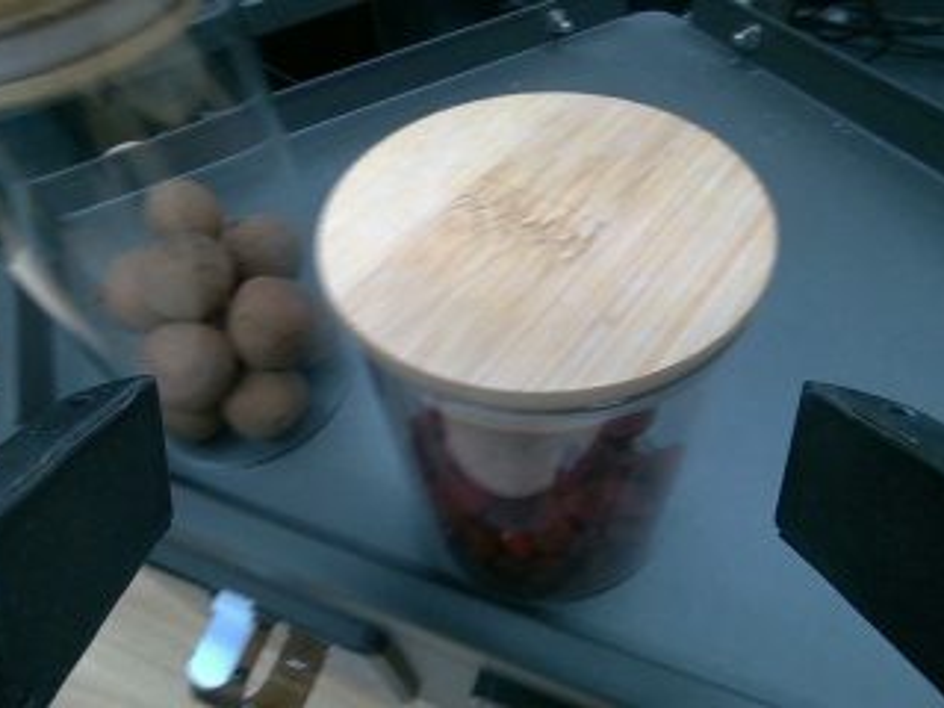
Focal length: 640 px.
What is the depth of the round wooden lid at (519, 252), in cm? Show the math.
True span ≈ 6.5 cm
Edges: (317, 252), (774, 252)
Span in the image = 774 - 317 = 457 px
Distance from the camera = focal length × true span / span in the image = 640 × 6.5 / 457 = 9.1 cm
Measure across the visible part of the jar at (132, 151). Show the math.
True span ≈ 6.3 cm
Edges: (4, 264), (251, 49)
Span in the image = √((251 - 4)² + (264 - 49)²) = 327 px
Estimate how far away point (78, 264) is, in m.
0.119
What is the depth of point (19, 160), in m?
0.100
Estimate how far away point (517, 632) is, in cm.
12.4
